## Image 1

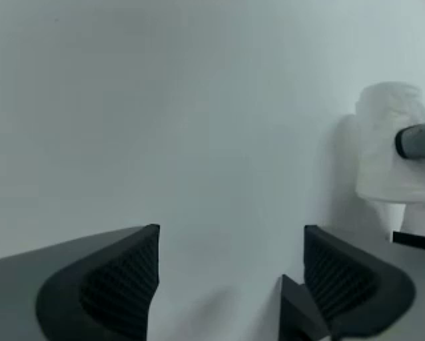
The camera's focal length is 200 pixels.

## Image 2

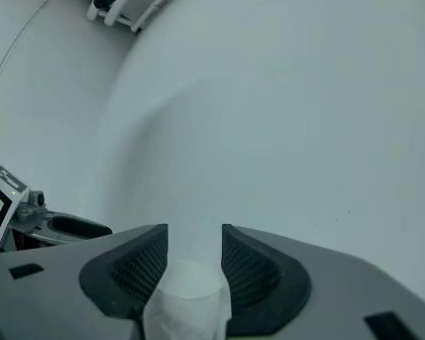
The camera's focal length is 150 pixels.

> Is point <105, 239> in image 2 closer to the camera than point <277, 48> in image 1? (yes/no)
Yes
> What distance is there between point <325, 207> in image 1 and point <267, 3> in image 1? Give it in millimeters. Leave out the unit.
203
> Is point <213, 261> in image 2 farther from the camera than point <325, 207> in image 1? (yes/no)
No
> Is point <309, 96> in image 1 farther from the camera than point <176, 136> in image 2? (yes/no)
No
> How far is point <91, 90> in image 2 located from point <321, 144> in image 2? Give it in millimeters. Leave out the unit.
1273
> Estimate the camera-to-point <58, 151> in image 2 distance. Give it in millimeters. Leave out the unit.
638
